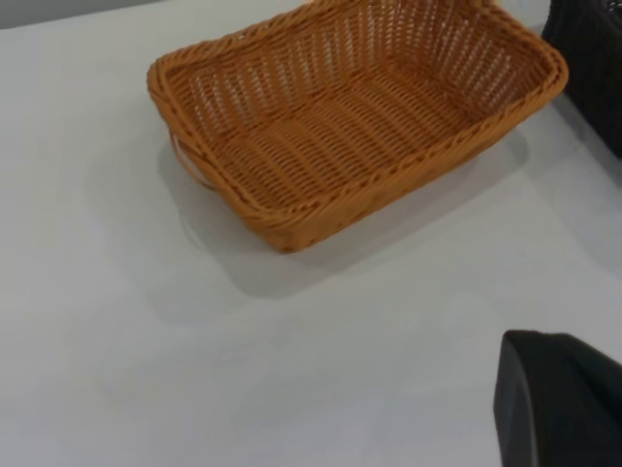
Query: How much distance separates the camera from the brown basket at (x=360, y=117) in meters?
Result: Roughly 0.524 m.
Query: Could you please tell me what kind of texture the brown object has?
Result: It has a woven, wicker-like texture.
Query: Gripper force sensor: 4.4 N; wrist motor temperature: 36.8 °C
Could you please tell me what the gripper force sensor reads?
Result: The gripper force sensor reads 4.4 N.
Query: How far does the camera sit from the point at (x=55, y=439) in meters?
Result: It's about 0.373 m away.
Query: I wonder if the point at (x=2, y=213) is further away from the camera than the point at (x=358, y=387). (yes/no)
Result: yes
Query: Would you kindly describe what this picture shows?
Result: An empty brown wicker basket sits on a pale, smooth surface, with dark objects partly visible at the right edge.
